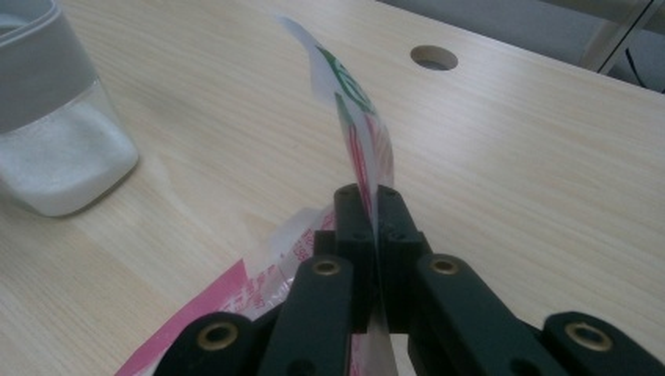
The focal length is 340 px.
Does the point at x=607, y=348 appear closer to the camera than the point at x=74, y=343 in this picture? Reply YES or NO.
YES
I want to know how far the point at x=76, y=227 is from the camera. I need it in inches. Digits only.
8.1
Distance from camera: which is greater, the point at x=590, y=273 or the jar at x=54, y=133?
point at x=590, y=273
